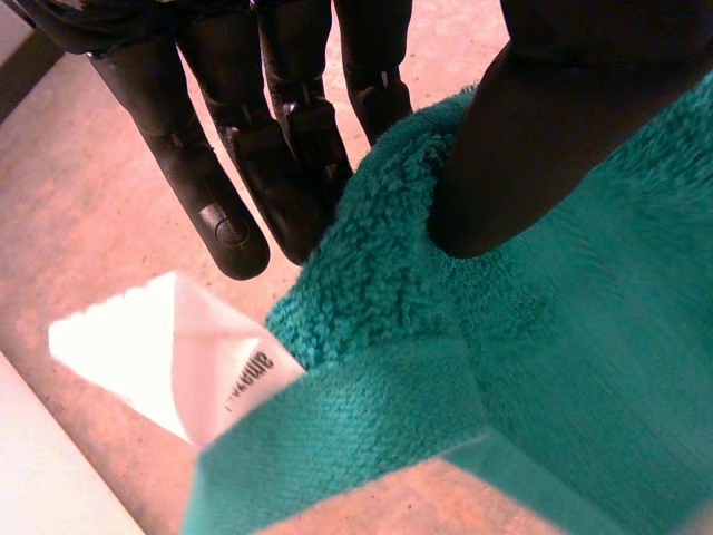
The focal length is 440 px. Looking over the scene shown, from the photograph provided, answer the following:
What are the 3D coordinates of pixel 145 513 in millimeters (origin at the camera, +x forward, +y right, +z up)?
(577, -283, -323)

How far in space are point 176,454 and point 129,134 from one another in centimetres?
66.4

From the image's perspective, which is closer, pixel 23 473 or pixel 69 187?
pixel 23 473

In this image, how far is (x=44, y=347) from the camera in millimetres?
754

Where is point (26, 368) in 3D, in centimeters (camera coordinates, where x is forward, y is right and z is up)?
(74.3, -56.9, -16.7)

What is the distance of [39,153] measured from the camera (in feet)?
3.256

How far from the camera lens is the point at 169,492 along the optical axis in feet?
1.902

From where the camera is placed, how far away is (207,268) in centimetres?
69.8

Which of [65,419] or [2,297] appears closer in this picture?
[65,419]

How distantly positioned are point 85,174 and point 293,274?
581 mm

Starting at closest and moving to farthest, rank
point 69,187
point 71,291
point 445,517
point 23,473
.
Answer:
1. point 445,517
2. point 23,473
3. point 71,291
4. point 69,187

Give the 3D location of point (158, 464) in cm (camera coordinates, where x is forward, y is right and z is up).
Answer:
(59.5, -27.3, -26.5)

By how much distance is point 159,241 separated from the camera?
758mm

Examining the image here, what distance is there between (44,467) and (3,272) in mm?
479

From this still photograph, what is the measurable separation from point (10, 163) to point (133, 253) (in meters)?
0.532

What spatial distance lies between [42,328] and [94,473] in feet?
0.986

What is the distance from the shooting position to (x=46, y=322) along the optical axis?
30.39 inches

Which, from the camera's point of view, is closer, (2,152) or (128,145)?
(128,145)

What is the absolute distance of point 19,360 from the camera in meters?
0.755

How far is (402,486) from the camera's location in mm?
487

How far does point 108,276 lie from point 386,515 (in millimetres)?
606

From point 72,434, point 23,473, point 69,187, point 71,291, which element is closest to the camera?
point 23,473

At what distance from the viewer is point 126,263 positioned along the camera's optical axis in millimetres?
764
